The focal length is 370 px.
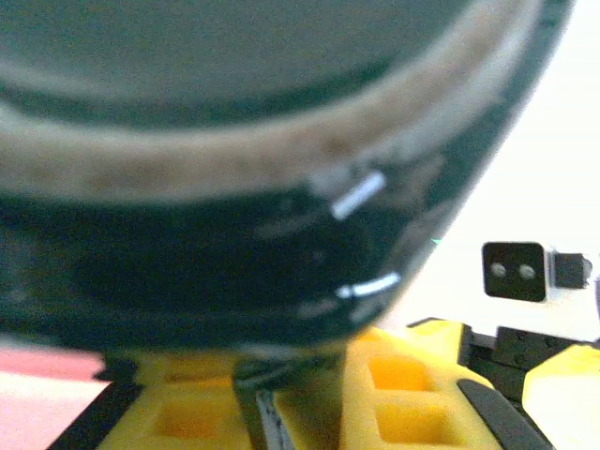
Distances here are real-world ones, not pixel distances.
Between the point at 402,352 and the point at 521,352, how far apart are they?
0.693ft

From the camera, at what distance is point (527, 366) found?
22.8 centimetres

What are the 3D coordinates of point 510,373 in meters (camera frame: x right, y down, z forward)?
(0.137, 0.097, 0.235)

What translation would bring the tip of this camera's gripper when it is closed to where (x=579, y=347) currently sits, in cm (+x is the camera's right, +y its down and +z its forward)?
(14.9, 3.6, 9.8)

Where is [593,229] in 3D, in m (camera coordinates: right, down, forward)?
(0.452, 0.009, 0.556)

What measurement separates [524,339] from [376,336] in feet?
0.685

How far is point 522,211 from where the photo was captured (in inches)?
23.54

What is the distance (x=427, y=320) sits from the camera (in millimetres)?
266

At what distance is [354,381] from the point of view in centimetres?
6.4

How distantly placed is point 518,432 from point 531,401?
141 mm

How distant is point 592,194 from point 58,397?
71.7 centimetres

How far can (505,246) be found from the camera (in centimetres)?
25.6

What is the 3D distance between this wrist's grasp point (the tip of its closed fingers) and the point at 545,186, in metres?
0.637

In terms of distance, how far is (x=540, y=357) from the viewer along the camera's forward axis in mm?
224

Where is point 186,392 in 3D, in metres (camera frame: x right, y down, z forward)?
(-0.018, 0.028, 0.059)

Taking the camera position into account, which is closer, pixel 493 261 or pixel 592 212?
pixel 493 261

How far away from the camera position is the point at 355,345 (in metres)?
0.075

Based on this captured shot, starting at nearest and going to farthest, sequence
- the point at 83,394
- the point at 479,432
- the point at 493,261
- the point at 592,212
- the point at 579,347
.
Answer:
1. the point at 479,432
2. the point at 579,347
3. the point at 493,261
4. the point at 83,394
5. the point at 592,212

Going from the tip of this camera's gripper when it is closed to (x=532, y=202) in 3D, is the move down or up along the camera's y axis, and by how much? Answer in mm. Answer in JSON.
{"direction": "up", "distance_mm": 64}

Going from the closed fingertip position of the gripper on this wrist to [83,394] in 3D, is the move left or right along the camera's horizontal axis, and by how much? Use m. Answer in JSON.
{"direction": "left", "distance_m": 0.175}

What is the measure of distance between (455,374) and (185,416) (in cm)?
4.5

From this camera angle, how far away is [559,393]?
0.522 ft

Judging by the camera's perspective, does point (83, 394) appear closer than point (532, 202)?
Yes

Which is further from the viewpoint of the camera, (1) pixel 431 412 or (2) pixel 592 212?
(2) pixel 592 212

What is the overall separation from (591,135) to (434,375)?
2.194 feet

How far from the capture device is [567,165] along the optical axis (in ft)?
1.872

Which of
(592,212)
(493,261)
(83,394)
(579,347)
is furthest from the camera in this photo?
(592,212)
